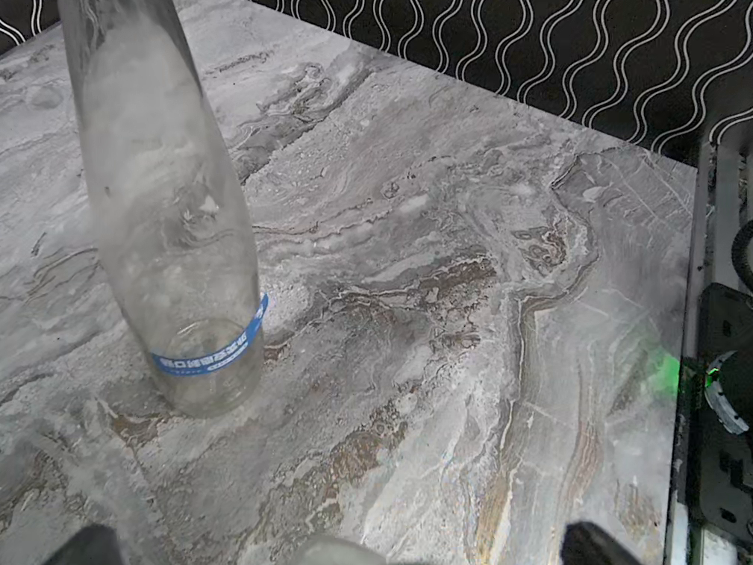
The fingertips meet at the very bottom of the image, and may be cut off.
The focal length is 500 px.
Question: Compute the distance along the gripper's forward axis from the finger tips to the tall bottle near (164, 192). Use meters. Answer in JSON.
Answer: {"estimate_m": 0.131}

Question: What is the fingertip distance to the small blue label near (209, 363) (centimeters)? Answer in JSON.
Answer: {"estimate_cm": 19.6}

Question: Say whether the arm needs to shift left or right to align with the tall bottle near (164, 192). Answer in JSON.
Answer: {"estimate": "left"}

